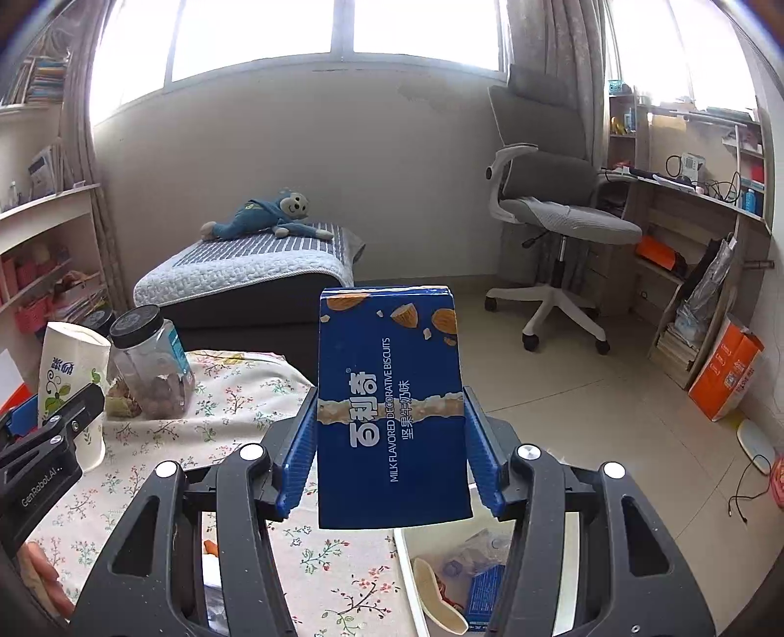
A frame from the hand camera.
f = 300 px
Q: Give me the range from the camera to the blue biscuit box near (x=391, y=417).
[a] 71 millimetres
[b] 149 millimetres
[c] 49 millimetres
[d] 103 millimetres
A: d
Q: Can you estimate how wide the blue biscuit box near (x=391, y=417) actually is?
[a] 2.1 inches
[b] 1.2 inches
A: a
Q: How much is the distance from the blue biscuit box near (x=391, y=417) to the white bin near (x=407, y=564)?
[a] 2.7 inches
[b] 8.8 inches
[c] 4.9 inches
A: b
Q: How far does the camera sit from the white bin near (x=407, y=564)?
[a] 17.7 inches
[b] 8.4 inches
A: b
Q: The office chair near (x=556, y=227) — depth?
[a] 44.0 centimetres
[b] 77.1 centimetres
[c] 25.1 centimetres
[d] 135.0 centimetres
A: b
